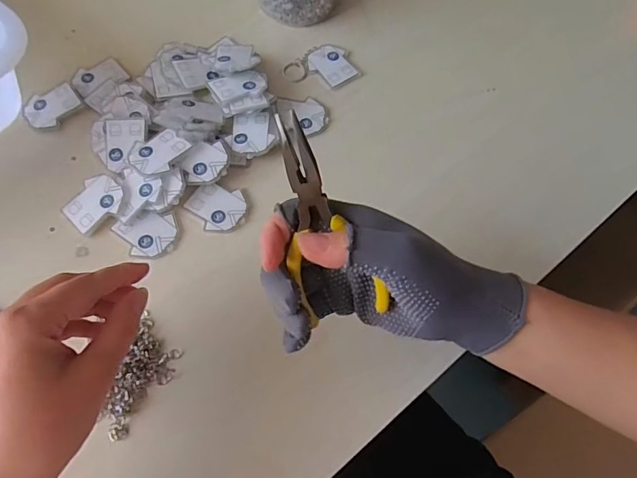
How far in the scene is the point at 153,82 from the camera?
1.475 ft

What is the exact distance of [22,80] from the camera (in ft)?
1.482

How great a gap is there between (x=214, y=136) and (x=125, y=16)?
0.199 m

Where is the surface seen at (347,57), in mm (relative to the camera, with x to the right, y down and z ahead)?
(30, -194, 491)

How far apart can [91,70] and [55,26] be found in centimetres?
8.3

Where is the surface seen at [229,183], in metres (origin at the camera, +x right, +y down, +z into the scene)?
(-0.080, -0.050, 0.413)

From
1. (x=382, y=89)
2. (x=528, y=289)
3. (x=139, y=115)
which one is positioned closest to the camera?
(x=528, y=289)

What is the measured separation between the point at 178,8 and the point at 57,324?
1.314ft

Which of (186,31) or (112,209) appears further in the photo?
(186,31)

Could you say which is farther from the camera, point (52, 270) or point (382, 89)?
point (382, 89)

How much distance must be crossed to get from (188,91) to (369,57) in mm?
193

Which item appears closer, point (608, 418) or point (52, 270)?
point (608, 418)

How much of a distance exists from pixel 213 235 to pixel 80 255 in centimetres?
10.9

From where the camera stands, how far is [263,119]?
0.435 metres

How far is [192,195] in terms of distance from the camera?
1.332 feet

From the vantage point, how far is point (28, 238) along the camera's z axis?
38.8 cm

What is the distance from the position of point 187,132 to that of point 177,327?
0.563 feet

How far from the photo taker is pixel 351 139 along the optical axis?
452 mm

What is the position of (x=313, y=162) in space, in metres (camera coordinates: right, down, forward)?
(-0.003, -0.040, 0.243)

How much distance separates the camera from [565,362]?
0.919ft

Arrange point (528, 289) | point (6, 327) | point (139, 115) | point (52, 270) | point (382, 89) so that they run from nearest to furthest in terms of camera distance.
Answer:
point (6, 327)
point (528, 289)
point (52, 270)
point (139, 115)
point (382, 89)

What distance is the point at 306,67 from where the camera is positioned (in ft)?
1.578

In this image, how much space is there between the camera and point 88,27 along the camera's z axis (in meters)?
0.492
